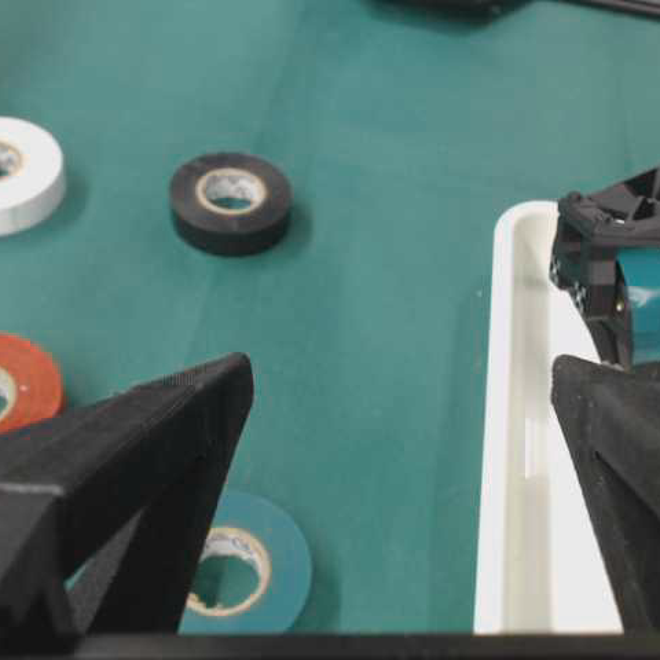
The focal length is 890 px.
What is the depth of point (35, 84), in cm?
53.9
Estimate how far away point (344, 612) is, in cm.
36.0
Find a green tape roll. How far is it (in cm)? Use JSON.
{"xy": [256, 532], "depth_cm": 36.0}
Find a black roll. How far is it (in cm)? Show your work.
Pixel: (213, 227)
Endpoints: (172, 204), (290, 204)
Span in the image = 290 - 172 = 118 px
Actual span: about 6.2 cm
Distance = focal length * actual span / span in the image = 890 * 6.2 / 118 = 46.8 cm
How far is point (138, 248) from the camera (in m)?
0.467
